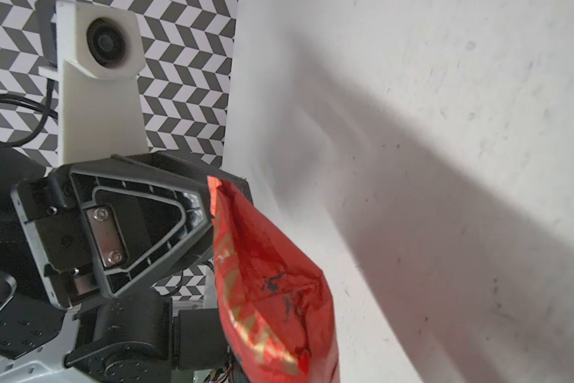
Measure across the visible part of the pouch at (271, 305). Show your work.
Physical size ~ 3.3 cm
Opposite edges: (219, 313), (332, 296)
Apparent size = sqrt((332 - 219)**2 + (313 - 296)**2) = 114 px
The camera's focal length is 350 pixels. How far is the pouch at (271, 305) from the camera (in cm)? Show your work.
Depth = focal length * physical size / apparent size = 350 * 3.3 / 114 = 10.1 cm
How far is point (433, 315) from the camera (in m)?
0.116
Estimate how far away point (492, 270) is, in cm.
9.6
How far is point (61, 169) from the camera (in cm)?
17.9
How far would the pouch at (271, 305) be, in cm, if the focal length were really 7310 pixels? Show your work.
Depth = focal length * physical size / apparent size = 7310 * 3.3 / 114 = 211.6 cm
